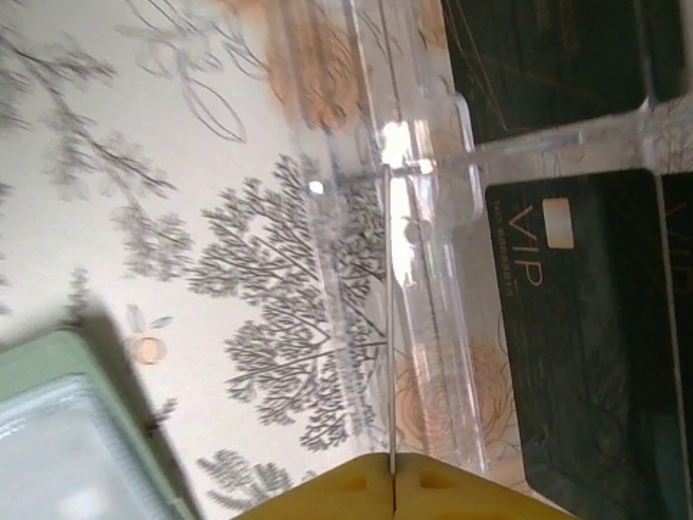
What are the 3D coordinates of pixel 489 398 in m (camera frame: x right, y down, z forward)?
(0.046, 0.045, 0.177)

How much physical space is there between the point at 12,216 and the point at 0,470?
6.9 cm

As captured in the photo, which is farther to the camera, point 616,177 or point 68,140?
point 68,140

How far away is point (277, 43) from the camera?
157mm

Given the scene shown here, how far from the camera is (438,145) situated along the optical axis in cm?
16.6

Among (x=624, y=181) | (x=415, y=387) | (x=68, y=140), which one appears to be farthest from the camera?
(x=415, y=387)

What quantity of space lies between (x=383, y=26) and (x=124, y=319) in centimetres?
11.0

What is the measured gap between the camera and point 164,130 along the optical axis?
0.507 ft

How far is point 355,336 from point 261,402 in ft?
0.109

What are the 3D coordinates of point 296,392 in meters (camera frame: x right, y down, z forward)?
(-0.015, 0.039, 0.167)

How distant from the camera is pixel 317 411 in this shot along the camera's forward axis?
16.8cm

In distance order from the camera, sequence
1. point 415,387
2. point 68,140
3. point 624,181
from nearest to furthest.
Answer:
point 624,181 → point 68,140 → point 415,387

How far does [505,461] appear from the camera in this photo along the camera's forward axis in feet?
0.590

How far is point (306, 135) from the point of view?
0.526ft

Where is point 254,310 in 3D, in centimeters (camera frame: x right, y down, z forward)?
(-2.6, 1.5, 16.3)

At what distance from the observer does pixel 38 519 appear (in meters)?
0.158

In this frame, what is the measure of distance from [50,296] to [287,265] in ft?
0.207

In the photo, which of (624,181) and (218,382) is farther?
(218,382)

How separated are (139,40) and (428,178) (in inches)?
3.42

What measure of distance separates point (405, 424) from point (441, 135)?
0.292 feet

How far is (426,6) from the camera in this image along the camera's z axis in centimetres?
16.2

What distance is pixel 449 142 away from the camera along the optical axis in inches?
6.57

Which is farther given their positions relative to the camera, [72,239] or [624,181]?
[72,239]
